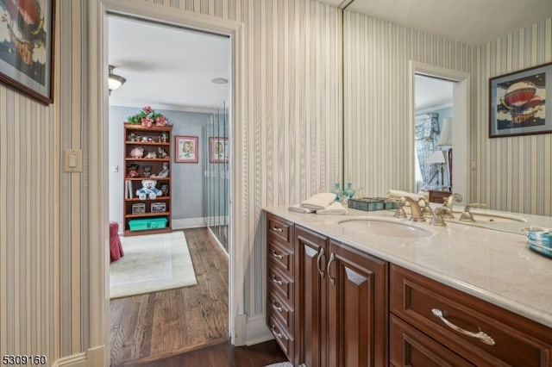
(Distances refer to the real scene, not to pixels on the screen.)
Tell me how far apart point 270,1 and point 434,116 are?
52.7 inches

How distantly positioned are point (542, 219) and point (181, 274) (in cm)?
295

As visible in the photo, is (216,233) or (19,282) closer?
(19,282)

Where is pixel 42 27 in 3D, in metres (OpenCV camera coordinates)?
(-1.07, -0.71, 1.22)

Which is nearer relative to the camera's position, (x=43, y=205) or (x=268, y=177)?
(x=43, y=205)

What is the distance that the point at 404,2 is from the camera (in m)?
1.61

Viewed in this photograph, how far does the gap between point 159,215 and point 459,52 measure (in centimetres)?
503

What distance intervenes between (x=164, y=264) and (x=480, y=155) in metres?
3.24

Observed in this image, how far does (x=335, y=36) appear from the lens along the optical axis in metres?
2.06

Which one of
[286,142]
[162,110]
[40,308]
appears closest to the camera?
[40,308]

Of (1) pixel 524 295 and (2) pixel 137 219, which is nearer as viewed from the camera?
(1) pixel 524 295

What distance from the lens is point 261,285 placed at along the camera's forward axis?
1.86m

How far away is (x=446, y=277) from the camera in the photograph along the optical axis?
66cm

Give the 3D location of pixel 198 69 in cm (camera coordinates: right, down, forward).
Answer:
(-95, -140, 328)

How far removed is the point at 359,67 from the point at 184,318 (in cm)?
233

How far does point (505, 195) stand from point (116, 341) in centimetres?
237

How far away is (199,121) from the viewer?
211 inches

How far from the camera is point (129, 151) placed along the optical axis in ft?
16.2

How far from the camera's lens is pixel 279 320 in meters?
1.62

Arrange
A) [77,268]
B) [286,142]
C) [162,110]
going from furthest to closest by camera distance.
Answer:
[162,110], [286,142], [77,268]

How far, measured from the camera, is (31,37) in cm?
111

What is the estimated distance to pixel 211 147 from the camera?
4.59 metres

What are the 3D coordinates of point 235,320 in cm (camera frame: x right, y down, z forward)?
(-27, 91, 176)
